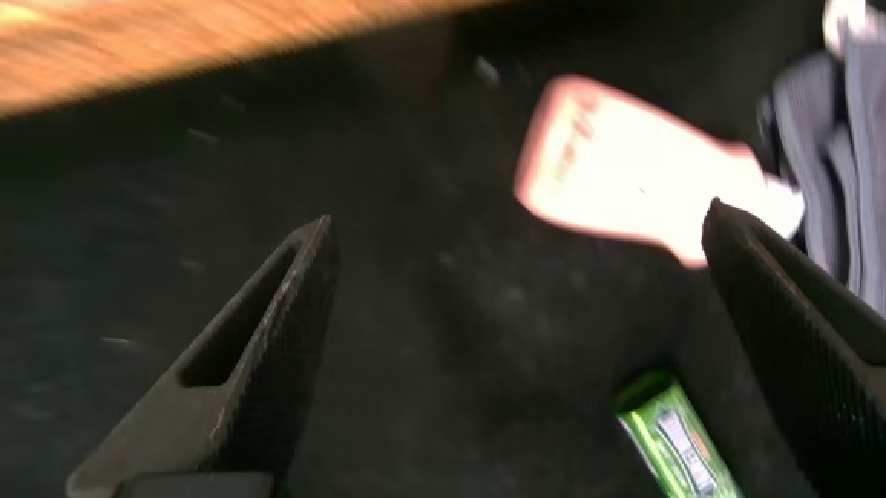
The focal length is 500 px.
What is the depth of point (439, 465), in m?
0.216
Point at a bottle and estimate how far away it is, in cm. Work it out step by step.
Position in the image: (636, 175)
Opposite edges: (639, 241), (684, 121)
Size in pixels = √((684 - 639)² + (241 - 121)²) = 128 px
Physical size ≈ 5.0 cm
Distance = focal length × physical size / size in pixels = 500 × 5.0 / 128 = 19.5 cm
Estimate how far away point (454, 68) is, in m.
0.201
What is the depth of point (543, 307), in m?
0.216
